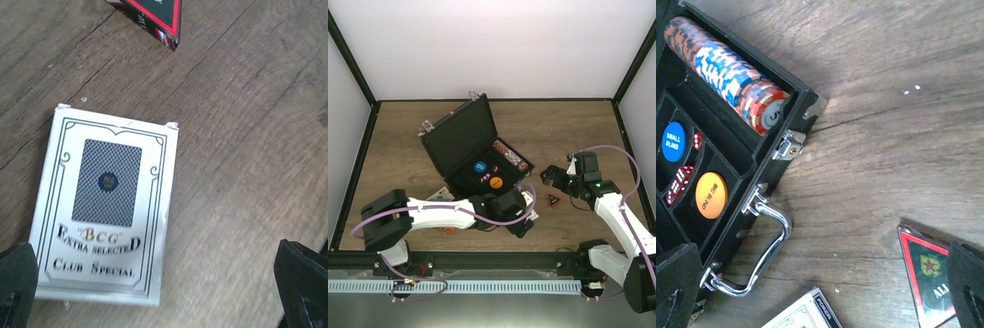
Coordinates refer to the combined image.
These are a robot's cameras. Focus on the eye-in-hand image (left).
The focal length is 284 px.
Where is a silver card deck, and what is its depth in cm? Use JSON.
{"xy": [105, 205], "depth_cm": 13.8}
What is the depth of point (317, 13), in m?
0.210
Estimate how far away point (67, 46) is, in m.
0.167
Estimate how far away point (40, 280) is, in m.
0.128
